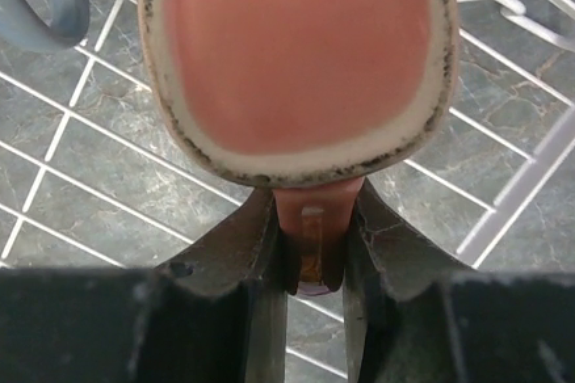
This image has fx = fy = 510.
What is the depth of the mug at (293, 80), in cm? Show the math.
Physical size ≈ 4.2 cm
Endpoints: (157, 103), (456, 53)
Size in the image = √((456 − 157)² + (103 − 53)²) = 303 px
Depth = focal length × physical size / size in the image = 510 × 4.2 / 303 = 7.1 cm
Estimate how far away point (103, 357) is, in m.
0.031
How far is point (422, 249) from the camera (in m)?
0.085
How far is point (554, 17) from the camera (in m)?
0.233
